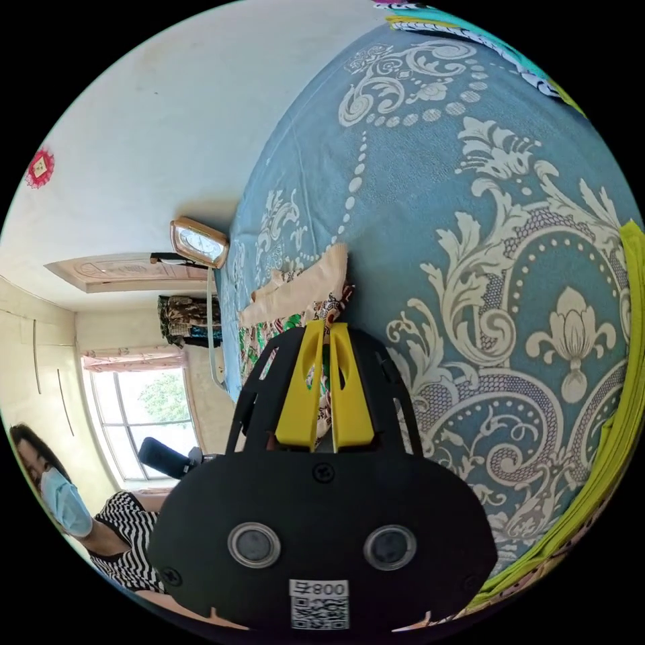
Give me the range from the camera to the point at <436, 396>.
6 inches from the camera.
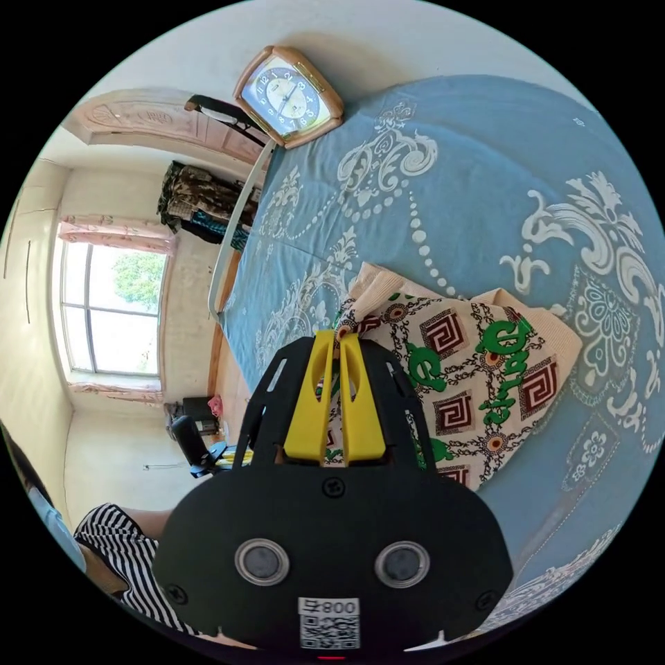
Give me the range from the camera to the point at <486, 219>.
7 inches from the camera.
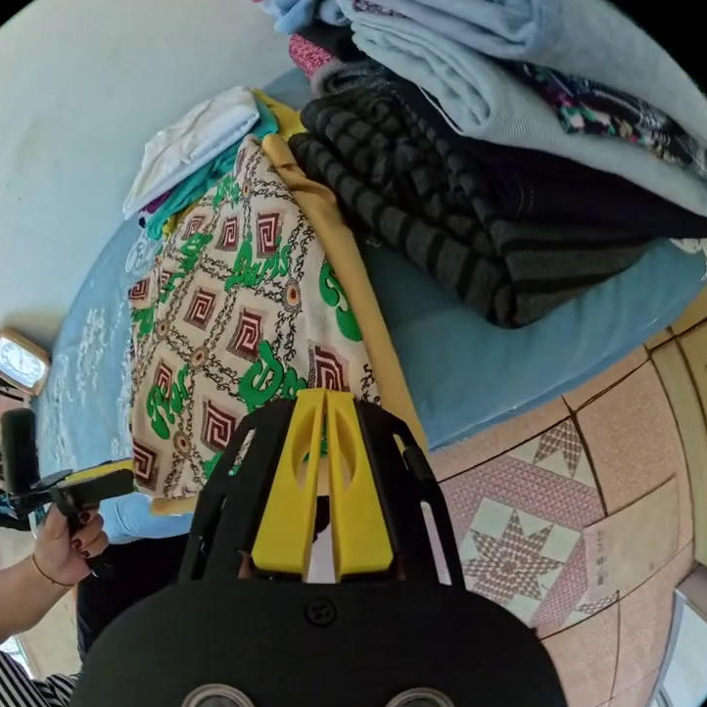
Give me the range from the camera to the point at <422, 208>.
8 inches from the camera.
